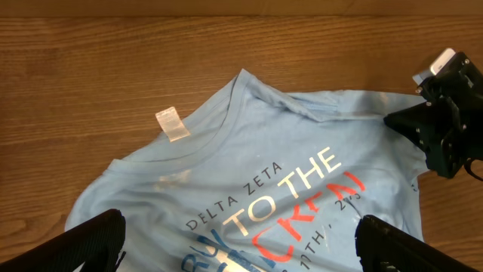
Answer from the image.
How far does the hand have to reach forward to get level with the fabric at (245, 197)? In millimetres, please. ~181 millimetres
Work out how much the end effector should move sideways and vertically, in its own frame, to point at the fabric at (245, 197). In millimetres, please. 5 millimetres to the right, 139 millimetres down
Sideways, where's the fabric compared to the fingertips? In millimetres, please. 5 millimetres to the right
